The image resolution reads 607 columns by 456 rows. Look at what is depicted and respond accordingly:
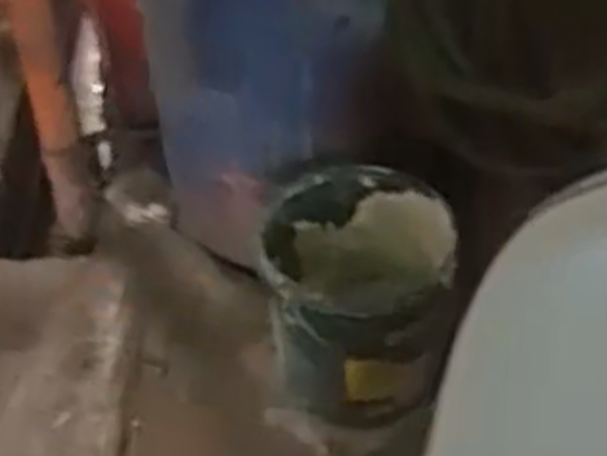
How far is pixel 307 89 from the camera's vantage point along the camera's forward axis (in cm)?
172.5

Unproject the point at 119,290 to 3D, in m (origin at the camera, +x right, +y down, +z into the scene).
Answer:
(-0.324, 0.110, 2.031)

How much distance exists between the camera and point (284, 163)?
1807 mm

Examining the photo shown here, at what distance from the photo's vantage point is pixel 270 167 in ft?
5.981

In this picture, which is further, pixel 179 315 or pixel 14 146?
pixel 14 146

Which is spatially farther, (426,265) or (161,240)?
(161,240)

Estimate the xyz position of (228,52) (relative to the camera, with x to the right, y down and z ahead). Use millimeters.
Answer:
(-115, -272, 1754)

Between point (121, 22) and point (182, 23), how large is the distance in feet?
0.654

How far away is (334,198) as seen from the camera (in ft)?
5.669

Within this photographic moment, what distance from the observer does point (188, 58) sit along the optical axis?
182.5 cm

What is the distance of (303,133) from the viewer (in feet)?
5.827

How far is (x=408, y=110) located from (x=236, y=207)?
31.5cm

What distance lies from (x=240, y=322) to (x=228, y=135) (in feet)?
1.054

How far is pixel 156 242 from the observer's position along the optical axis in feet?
6.643

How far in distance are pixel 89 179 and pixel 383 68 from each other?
751 millimetres

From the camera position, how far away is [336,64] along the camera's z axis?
1674mm

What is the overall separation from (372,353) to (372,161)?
1.021ft

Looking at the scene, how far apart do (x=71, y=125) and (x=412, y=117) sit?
744 mm

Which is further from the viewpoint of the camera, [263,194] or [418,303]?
[263,194]

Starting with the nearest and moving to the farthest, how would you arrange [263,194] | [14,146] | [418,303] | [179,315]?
[418,303]
[263,194]
[179,315]
[14,146]

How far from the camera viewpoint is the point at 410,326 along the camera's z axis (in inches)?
62.10

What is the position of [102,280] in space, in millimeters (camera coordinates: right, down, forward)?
(-360, 94, 2065)

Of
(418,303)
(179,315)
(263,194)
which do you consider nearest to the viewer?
(418,303)
